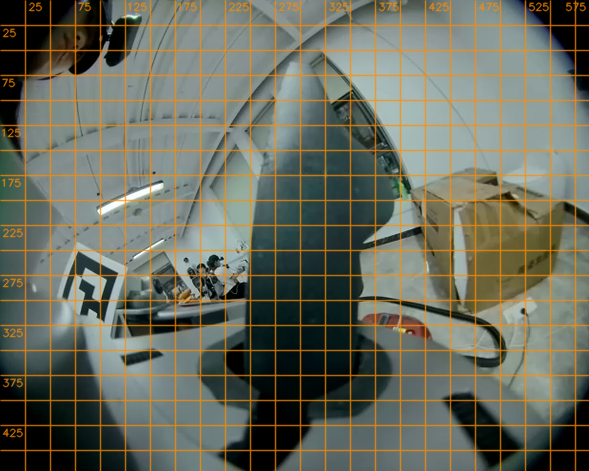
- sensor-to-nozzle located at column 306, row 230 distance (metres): 0.057
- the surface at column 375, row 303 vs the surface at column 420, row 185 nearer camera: surface at column 375, row 303
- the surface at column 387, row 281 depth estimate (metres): 1.106
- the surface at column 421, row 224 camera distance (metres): 1.189
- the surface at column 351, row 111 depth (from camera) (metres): 1.398
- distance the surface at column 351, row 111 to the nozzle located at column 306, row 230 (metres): 2.171
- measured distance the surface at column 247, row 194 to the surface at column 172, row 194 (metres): 1.851
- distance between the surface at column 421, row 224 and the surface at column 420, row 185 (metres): 0.410
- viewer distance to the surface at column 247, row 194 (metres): 2.612
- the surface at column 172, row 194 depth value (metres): 2.613
